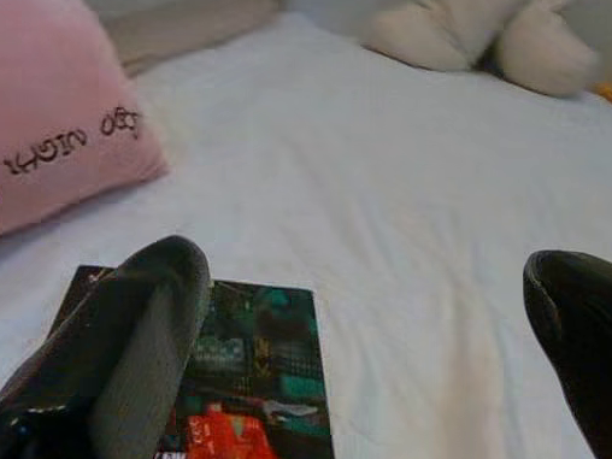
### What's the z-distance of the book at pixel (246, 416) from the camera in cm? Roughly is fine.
25 centimetres.

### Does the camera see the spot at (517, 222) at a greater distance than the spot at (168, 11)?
No.

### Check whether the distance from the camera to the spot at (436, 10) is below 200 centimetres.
Yes.

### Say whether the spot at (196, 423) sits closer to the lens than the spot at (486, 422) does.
Yes.

